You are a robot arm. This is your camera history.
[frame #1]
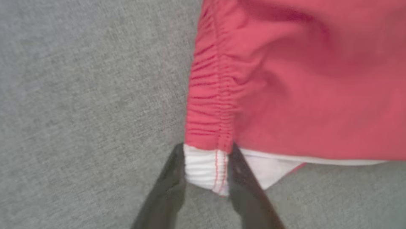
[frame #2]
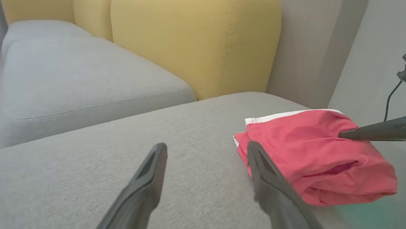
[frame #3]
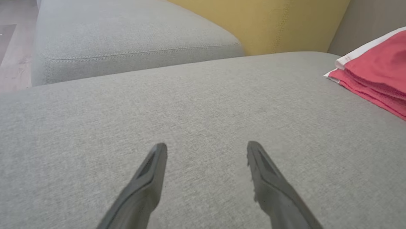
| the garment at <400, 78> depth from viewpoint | 0.28 m. |
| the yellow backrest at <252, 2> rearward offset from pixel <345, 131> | 0.44 m. |
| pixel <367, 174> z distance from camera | 0.17 m. |
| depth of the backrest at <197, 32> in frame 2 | 0.76 m. |
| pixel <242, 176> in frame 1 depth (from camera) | 0.08 m. |
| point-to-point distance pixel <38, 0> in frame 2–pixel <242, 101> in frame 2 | 2.64 m. |
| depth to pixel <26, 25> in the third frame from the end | 0.09 m. |
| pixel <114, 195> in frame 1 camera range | 0.09 m. |
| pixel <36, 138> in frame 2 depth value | 0.48 m. |
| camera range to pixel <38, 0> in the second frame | 2.14 m. |
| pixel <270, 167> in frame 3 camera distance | 0.08 m. |
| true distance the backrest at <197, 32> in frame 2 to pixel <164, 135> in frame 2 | 0.52 m. |
